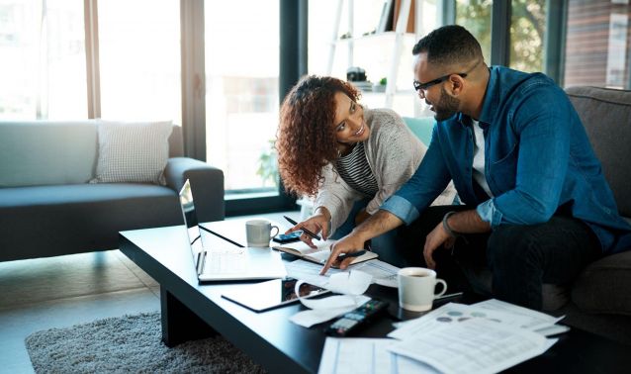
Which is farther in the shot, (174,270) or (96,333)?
(96,333)

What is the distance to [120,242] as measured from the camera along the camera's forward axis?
2205 millimetres

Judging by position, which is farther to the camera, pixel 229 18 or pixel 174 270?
pixel 229 18

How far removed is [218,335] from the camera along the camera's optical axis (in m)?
2.07

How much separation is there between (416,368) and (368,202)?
1484mm

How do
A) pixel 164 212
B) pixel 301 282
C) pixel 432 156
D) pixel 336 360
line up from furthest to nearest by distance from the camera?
pixel 164 212, pixel 432 156, pixel 301 282, pixel 336 360

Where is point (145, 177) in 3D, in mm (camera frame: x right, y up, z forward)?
(-910, 50, 3369)

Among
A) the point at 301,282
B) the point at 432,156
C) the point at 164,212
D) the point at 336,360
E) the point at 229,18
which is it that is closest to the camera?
the point at 336,360

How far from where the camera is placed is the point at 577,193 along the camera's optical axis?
166 cm

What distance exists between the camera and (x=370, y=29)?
4.36 metres

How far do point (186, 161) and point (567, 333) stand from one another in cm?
257

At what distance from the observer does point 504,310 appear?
1.25 m

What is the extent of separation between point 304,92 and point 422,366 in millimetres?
1286

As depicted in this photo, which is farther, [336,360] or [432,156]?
[432,156]

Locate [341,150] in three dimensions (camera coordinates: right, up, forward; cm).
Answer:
(10, 13, 229)

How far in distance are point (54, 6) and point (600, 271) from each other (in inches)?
140

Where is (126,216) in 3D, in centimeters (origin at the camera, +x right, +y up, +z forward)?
(-89, -14, 296)

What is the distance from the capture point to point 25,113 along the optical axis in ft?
12.7

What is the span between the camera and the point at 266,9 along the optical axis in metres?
4.56

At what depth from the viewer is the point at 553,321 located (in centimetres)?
120

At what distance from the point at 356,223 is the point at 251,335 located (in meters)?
1.24

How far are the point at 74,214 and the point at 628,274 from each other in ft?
7.38

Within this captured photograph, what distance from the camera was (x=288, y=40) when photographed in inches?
183
